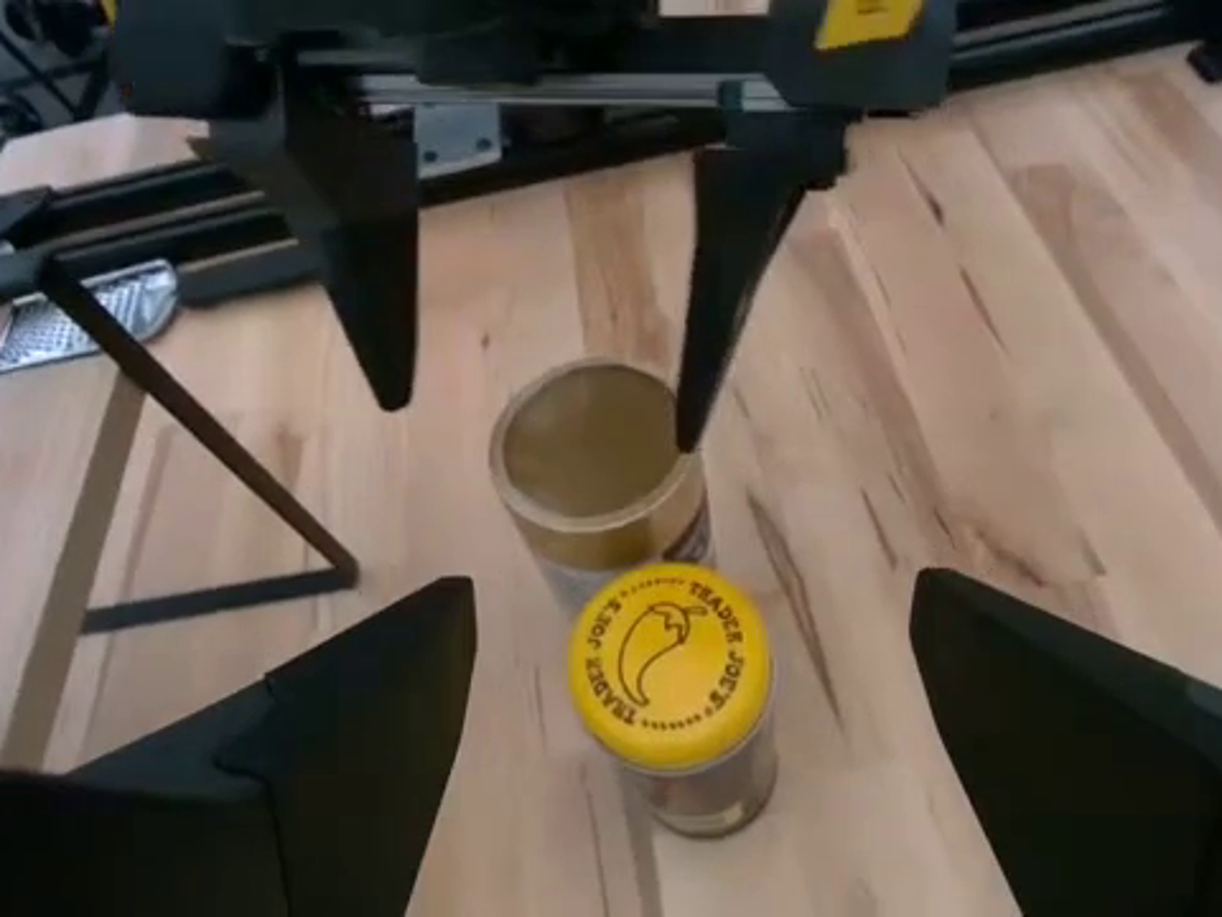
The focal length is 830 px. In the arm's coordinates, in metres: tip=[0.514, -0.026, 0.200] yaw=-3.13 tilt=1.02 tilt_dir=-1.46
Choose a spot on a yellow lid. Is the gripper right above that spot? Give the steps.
Yellow lid: at (670, 648)
Spot straight below the gripper: (767, 901)
Error right in the picture: about -0.015 m
Error up in the picture: about 0.034 m
Picture right, in the arm's axes = (cos(yaw), sin(yaw)) = (cos(-3.13), sin(-3.13)) = (-1.000, -0.012)
Picture up, in the arm's axes = (-sin(yaw), cos(yaw)) = (0.012, -1.000)
Move = error right * picture right + error up * picture up = -0.015 * (-1.000, -0.012) + 0.034 * (0.012, -1.000) = (0.015, -0.034) m
Target = tip + move = (0.514, -0.026) + (0.015, -0.034) = (0.529, -0.060) m
Length of the move = sqrt(0.015^2 + (-0.034)^2) = 0.037 m
Lined up (within 0.02 m)? 0.037 >= 0.02, so no
